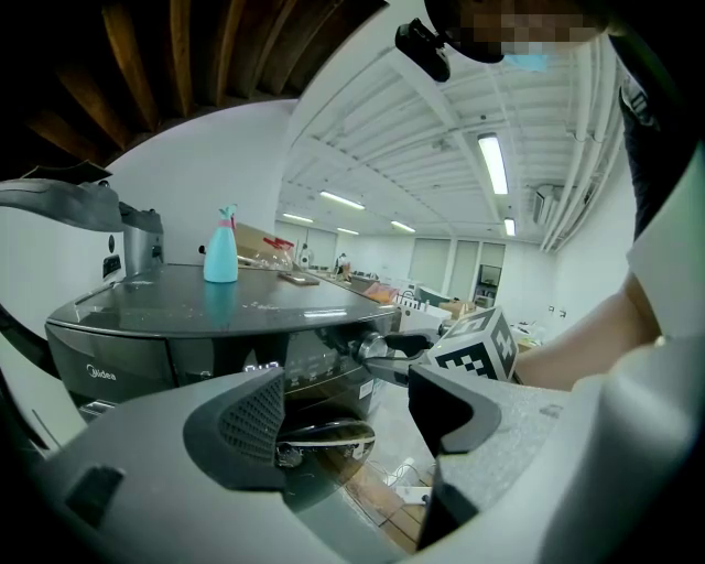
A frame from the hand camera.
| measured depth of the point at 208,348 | 130 mm |
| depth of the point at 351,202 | 4029 mm |
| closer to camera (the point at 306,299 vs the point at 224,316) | the point at 224,316 |
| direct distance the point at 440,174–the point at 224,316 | 3384 mm |
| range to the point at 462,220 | 4072 mm |
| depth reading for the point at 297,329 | 193 mm |
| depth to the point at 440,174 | 2369 mm |
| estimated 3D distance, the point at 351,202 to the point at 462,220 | 3192 mm |
